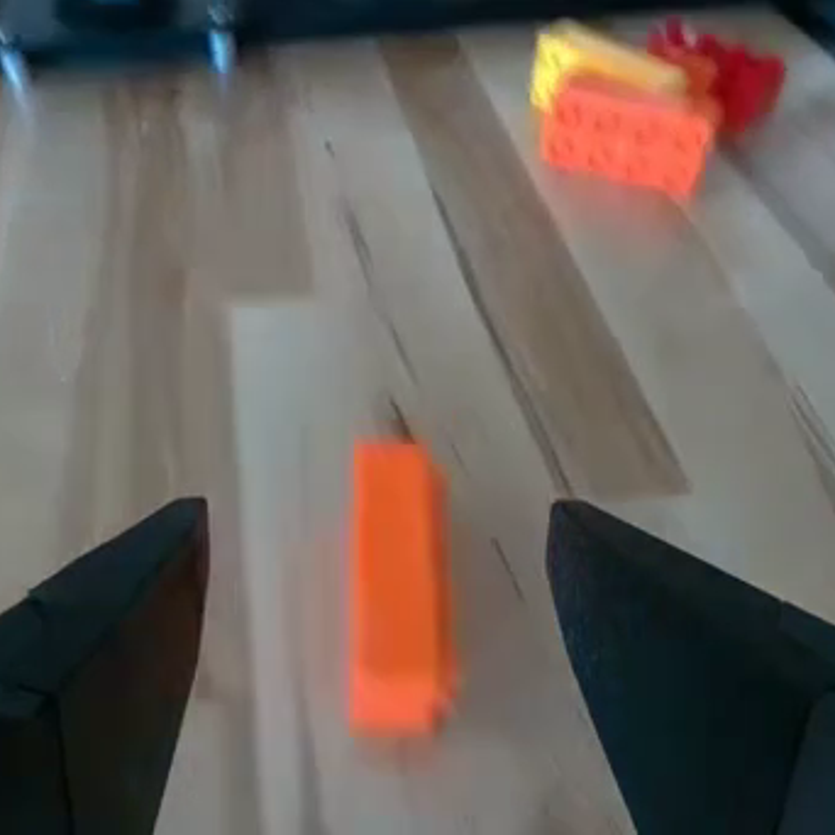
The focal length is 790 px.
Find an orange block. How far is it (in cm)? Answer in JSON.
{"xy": [399, 594], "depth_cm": 18.0}
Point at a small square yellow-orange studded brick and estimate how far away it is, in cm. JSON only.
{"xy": [577, 50], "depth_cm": 34.2}
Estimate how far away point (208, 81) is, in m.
0.404
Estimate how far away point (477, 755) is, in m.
0.186
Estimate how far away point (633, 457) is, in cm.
24.1
